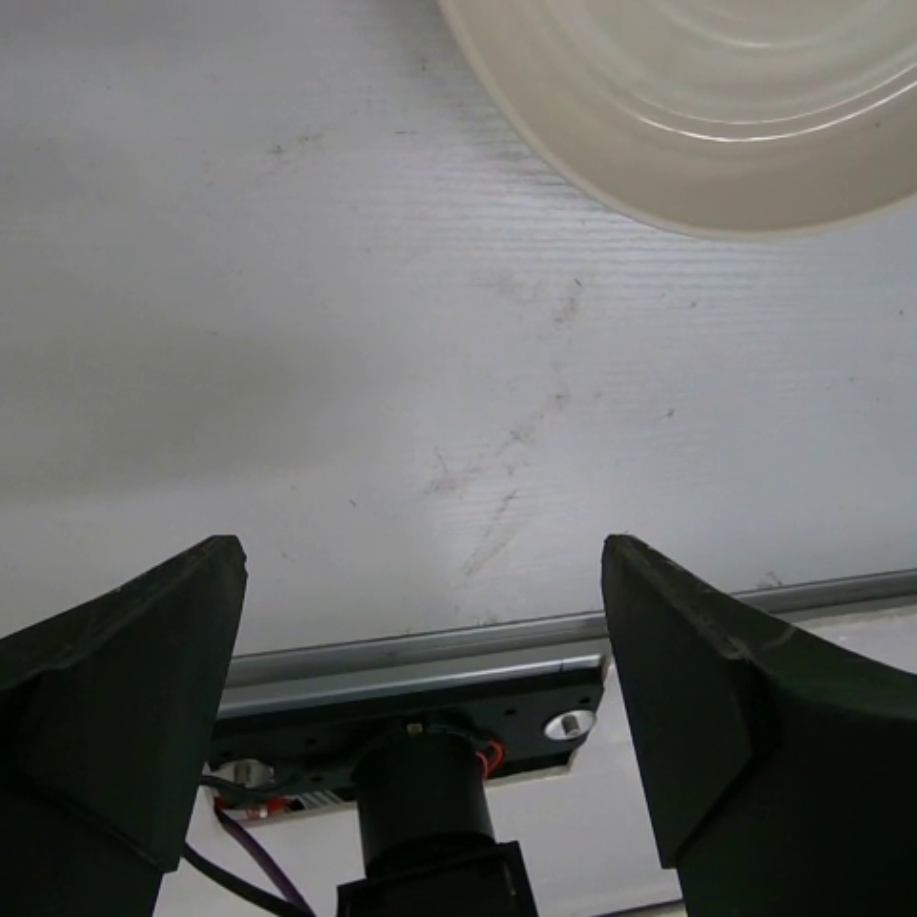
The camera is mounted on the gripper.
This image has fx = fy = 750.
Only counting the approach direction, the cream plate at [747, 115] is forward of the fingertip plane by 111 mm.
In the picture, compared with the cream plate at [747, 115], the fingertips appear lower.
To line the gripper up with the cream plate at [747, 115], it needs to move 85 mm right.
